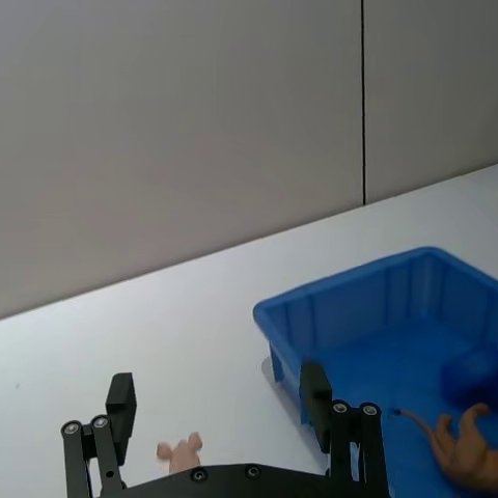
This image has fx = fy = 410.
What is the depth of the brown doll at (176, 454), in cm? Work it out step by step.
Physical size ~ 2.7 cm
Opposite edges: (160, 460), (201, 447)
Apparent size = sqrt((201 - 160)**2 + (460 - 447)**2) = 43 px
Depth = focal length * physical size / apparent size = 410 * 2.7 / 43 = 25.7 cm
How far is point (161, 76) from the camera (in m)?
0.462
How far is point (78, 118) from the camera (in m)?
0.455
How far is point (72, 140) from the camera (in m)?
0.461
